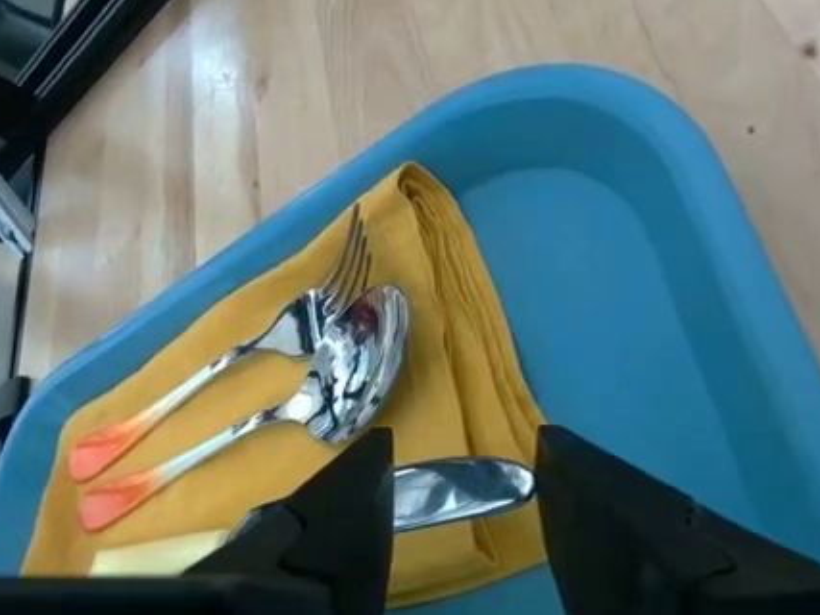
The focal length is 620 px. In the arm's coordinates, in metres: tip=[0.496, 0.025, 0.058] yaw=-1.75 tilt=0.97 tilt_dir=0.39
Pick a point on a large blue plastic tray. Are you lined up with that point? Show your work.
Large blue plastic tray: at (688, 379)
Spot straight below the gripper: (589, 493)
Error right in the image ≈ 0.027 m
Error up in the image ≈ 0.022 m
Image right, in the arm's axes = (cos(yaw), sin(yaw)) = (cos(-1.75), sin(-1.75)) = (-0.178, -0.984)
Image up, in the arm's axes = (-sin(yaw), cos(yaw)) = (0.984, -0.178)
Move = error right · image right + error up · image up = 0.027 · (-0.178, -0.984) + 0.022 · (0.984, -0.178) = (0.017, -0.030) m
Target = tip + move = (0.496, 0.025) + (0.017, -0.030) = (0.513, -0.005) m
Distance to move = √(0.017² + (-0.030)²) = 0.034 m
Lined up (within 0.02 m)? 0.034 ≥ 0.02, so no
